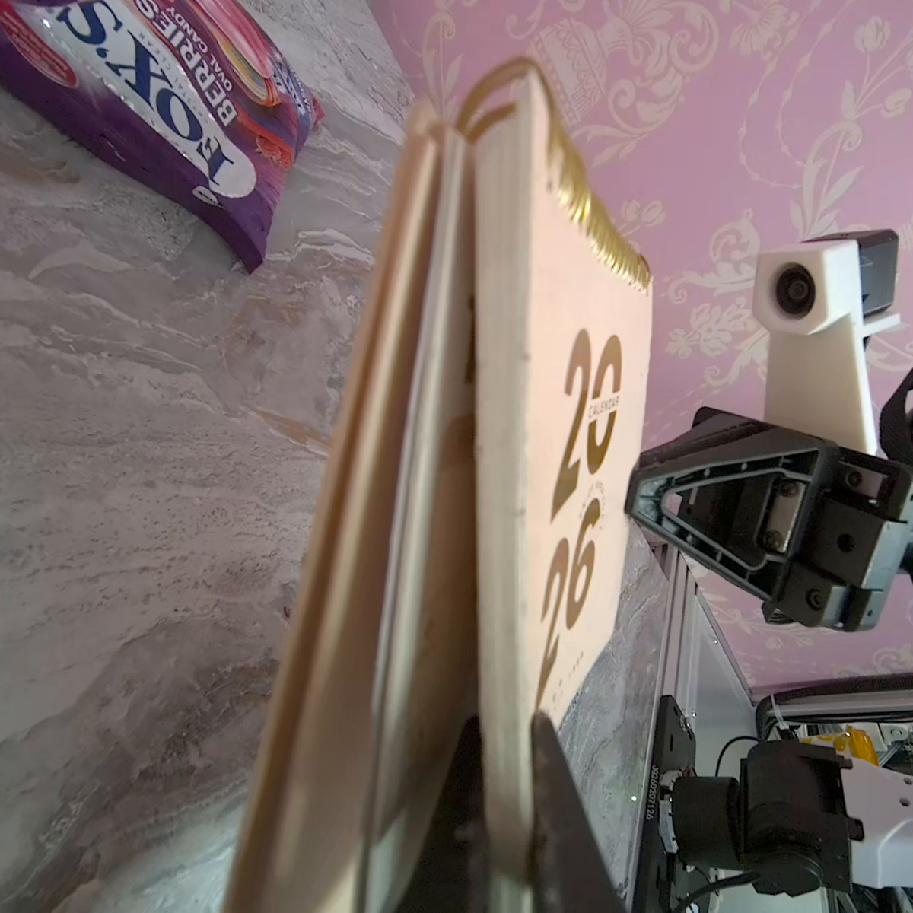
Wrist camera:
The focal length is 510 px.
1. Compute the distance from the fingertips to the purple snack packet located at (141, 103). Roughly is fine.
Something like 11 in.
